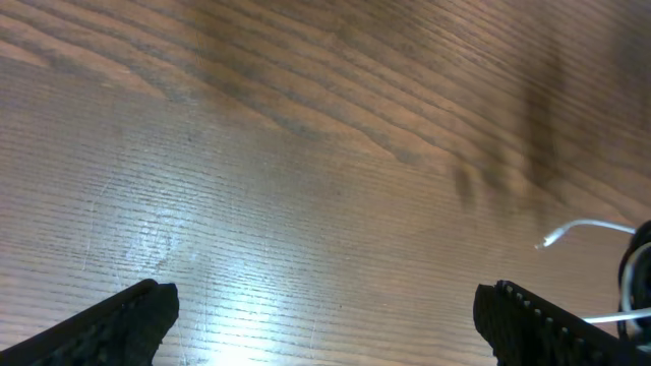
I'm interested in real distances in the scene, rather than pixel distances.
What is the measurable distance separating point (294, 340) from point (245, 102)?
0.616ft

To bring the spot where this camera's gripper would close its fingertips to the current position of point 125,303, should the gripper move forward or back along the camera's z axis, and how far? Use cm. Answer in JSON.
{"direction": "back", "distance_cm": 1.7}

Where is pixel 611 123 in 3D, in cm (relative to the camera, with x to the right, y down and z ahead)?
(25.9, -5.5, 29.9)

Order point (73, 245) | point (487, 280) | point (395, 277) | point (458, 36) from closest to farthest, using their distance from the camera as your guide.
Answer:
1. point (73, 245)
2. point (458, 36)
3. point (395, 277)
4. point (487, 280)

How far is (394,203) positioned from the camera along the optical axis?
259 millimetres

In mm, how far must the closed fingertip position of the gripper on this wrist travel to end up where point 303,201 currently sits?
146

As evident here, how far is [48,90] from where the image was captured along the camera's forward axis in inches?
7.21

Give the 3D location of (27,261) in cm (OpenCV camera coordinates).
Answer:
(-18.4, 4.8, 20.1)

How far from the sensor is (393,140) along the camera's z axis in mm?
246

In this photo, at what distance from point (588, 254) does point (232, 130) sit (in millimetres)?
364

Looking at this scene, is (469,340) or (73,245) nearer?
(73,245)

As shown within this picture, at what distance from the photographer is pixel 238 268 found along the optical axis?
0.780 feet

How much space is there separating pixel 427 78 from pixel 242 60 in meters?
0.13

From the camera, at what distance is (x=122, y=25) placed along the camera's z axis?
0.607 ft

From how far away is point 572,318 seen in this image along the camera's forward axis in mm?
70

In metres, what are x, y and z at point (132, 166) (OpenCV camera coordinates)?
(-0.121, -0.011, 0.204)

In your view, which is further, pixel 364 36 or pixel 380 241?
pixel 380 241

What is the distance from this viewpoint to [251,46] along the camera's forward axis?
0.20m

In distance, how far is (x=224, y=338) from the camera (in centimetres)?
24.8

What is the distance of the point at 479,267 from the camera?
0.30 metres

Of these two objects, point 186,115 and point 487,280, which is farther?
point 487,280

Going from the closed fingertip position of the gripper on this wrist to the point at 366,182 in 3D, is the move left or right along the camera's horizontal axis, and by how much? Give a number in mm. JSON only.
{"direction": "right", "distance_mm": 30}

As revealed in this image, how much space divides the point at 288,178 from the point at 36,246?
0.525 ft

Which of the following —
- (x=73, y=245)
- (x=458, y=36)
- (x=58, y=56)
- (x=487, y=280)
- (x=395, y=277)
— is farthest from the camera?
(x=487, y=280)

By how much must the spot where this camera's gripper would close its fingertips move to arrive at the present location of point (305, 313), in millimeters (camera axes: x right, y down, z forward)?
(-17, 70, 166)

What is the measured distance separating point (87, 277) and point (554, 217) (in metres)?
0.38

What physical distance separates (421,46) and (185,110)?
0.545 ft
